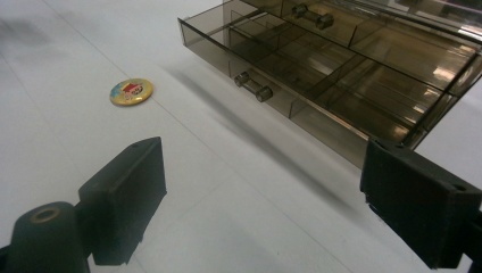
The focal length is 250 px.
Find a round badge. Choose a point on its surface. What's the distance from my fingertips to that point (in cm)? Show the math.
Where the fingertips would meet: at (260, 150), depth: about 11.2 cm
Round badge: at (131, 92), depth: about 25.4 cm
Ahead = object depth - fingertip depth = 25.4 - 11.2 = 14.2 cm
Right of the fingertips: about -12.1 cm
Down from the fingertips: about -5.1 cm
Straight-line distance = sqrt(ahead^2 + right^2 + down^2) = sqrt(14.2^2 + (-12.1)^2 + (-5.1)^2) = 19.3 cm
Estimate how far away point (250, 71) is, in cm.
19.7
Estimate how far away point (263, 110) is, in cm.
25.1
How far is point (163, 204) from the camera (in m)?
0.183
